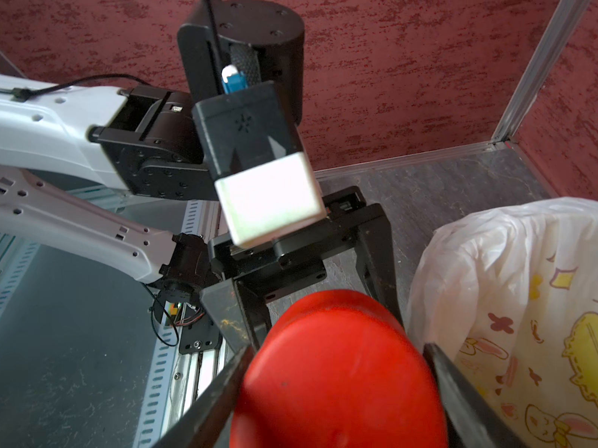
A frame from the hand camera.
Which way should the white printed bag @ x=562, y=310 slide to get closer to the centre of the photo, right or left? Left.
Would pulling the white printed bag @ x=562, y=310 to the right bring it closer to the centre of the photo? No.
